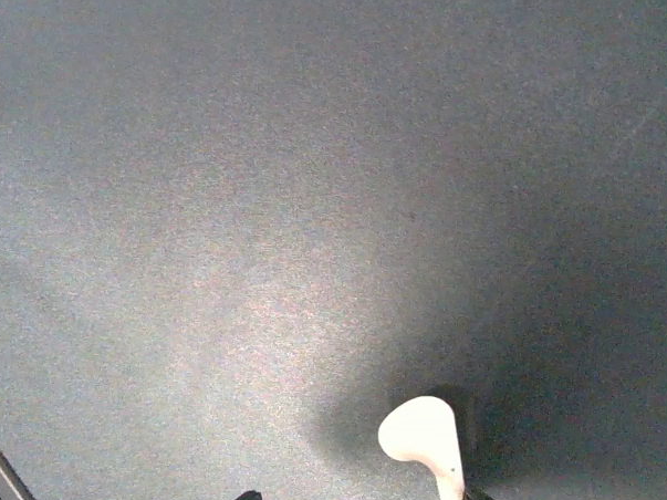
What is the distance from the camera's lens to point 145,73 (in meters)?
0.14

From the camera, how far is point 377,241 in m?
0.12

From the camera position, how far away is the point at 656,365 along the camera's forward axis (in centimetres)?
10.0

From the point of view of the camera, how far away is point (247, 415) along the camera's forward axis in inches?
5.37

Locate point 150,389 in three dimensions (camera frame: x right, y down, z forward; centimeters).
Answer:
(-5.5, 4.3, 14.8)

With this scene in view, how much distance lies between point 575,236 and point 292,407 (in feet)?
0.28

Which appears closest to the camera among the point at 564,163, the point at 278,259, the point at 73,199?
the point at 564,163

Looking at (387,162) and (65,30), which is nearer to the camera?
(387,162)

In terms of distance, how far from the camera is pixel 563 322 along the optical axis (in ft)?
0.35

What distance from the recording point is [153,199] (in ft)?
0.46

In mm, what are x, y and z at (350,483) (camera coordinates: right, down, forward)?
(5, 62, 127)

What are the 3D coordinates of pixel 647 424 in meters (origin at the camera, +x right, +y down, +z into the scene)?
(0.069, 0.038, 0.101)

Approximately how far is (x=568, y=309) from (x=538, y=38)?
0.197ft

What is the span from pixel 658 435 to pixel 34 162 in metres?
0.19

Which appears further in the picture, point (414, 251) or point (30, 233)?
point (30, 233)

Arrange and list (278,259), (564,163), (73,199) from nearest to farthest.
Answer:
(564,163) < (278,259) < (73,199)

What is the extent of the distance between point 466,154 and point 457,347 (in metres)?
0.05

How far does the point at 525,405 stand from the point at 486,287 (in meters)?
0.03

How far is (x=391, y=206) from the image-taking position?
0.383 feet

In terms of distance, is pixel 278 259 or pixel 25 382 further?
pixel 25 382

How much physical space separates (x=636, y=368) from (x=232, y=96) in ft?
0.39

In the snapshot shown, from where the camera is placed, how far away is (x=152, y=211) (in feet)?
0.47

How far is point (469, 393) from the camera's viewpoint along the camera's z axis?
0.11m
